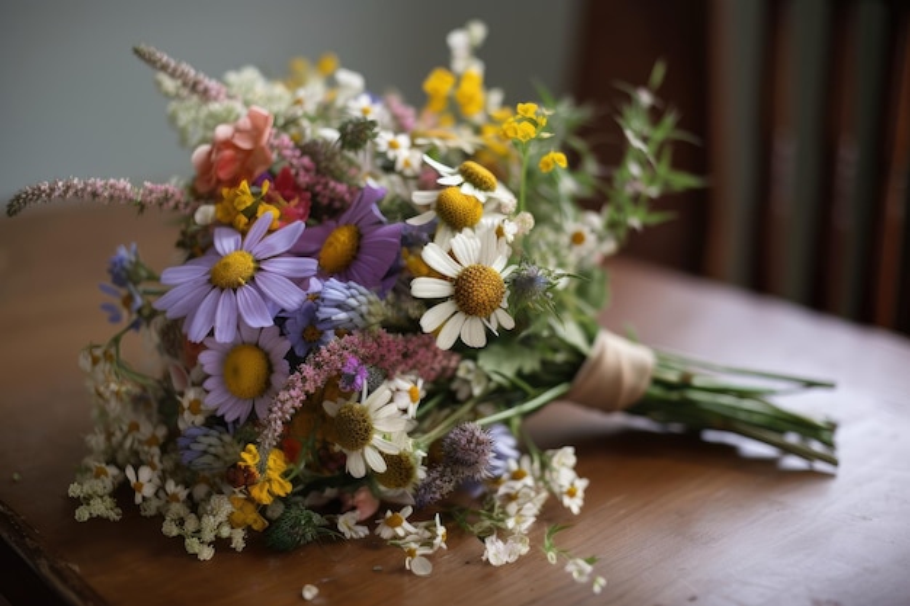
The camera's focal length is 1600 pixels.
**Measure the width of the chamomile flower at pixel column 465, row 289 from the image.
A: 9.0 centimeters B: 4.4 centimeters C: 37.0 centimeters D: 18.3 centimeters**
B

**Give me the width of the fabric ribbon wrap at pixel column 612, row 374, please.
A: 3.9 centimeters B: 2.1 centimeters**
A

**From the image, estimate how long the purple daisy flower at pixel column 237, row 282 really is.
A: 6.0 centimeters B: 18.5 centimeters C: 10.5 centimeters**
A

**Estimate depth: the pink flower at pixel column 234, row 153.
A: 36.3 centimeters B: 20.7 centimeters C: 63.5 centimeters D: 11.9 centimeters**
C

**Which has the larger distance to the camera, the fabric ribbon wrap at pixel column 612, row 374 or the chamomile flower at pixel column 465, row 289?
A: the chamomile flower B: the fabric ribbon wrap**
B

